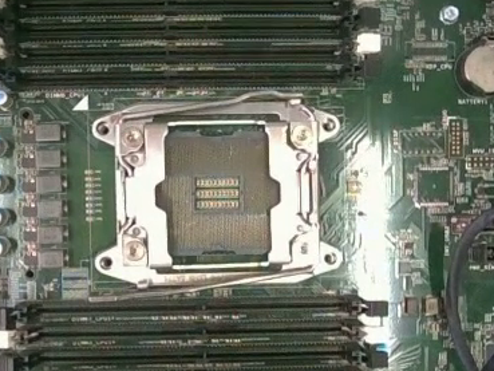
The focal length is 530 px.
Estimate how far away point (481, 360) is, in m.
0.228
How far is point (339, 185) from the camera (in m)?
0.225
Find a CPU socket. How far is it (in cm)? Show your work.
Position in the image: (217, 176)
Opposite edges: (117, 192), (318, 186)
Size in the image = sqrt((318 - 117)^2 + (192 - 186)^2) = 201 px
Actual size: about 8.4 cm
Depth = focal length * actual size / size in the image = 530 * 8.4 / 201 = 22.1 cm
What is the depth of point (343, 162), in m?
0.224
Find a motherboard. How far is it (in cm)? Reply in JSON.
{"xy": [176, 201], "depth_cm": 22.0}
